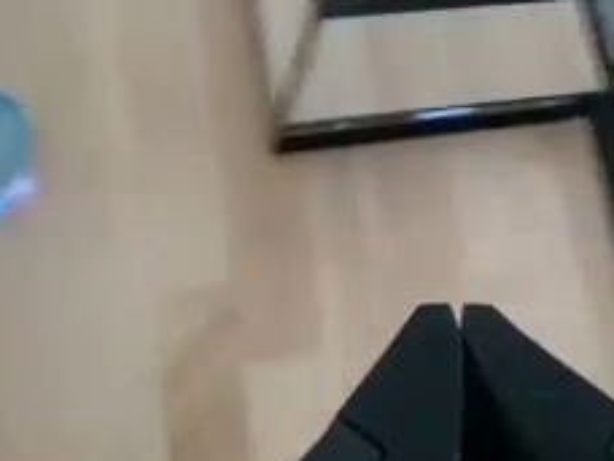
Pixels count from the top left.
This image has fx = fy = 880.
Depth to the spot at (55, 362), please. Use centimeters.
47.9
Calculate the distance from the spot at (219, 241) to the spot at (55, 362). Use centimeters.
11.0
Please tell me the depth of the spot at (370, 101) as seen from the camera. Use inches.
19.4
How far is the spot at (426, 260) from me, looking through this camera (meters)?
0.522
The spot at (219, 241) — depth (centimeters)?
50.7
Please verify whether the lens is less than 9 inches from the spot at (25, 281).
no
